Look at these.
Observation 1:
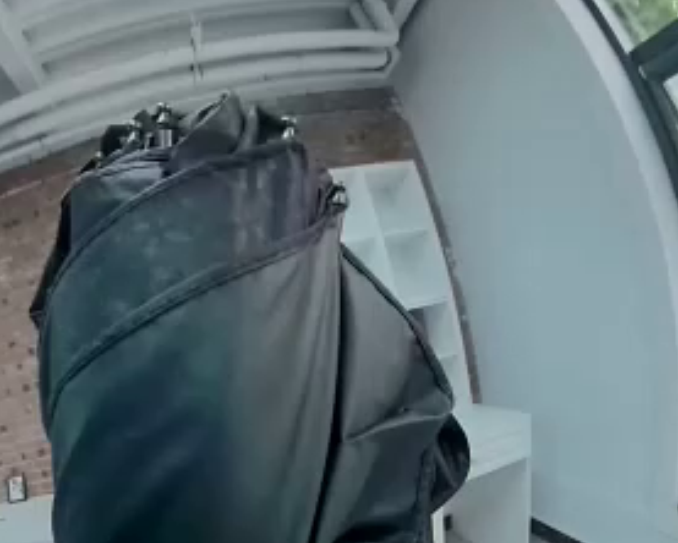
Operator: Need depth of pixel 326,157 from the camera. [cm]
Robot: 216.1 centimetres
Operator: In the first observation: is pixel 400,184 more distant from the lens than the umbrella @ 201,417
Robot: yes
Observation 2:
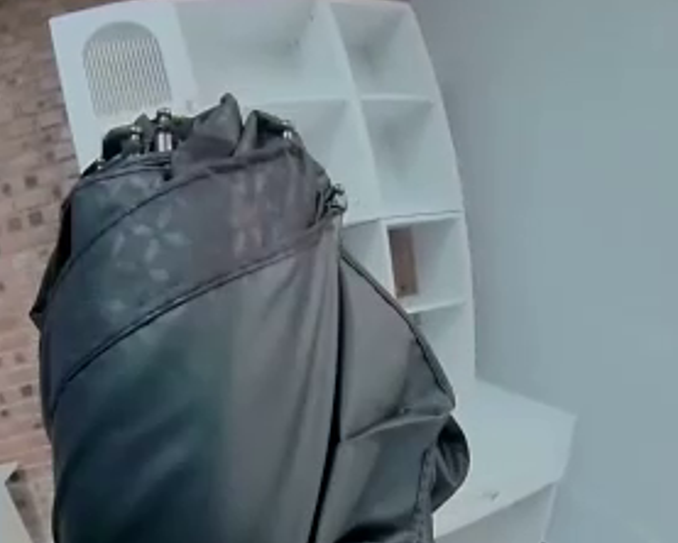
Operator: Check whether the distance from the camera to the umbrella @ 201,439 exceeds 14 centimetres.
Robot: no
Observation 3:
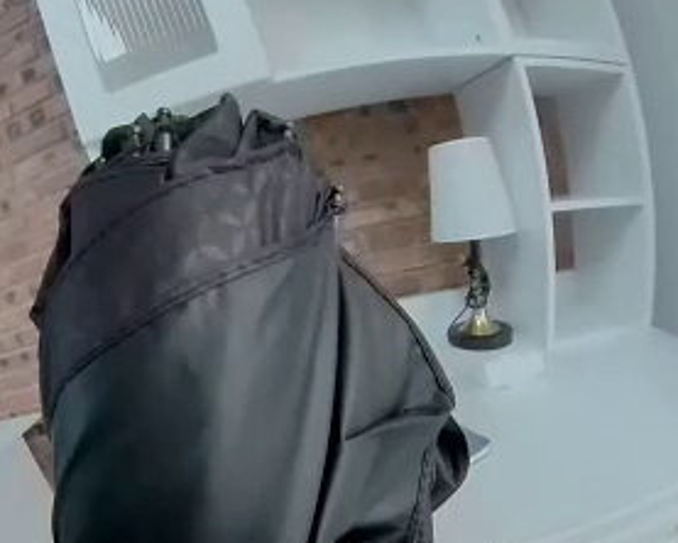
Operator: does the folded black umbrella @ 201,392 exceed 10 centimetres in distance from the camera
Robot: no
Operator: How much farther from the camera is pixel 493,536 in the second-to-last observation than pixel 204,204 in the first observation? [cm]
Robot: 90.7 centimetres
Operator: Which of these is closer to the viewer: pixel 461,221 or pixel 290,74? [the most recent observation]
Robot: pixel 290,74
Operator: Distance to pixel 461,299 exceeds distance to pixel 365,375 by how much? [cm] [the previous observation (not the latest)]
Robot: 109.5 centimetres
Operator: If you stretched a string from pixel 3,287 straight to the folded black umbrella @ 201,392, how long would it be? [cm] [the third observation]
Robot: 108.9 centimetres
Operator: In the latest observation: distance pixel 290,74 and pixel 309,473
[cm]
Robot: 60.8 centimetres
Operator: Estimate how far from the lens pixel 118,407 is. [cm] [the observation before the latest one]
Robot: 6.2 centimetres
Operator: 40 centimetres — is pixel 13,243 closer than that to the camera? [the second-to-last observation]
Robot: no
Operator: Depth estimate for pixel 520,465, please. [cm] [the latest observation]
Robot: 40.1 centimetres
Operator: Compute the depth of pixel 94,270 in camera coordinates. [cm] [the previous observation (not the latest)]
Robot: 7.2 centimetres
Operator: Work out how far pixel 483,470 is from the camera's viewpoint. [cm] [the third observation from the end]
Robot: 132.8 centimetres
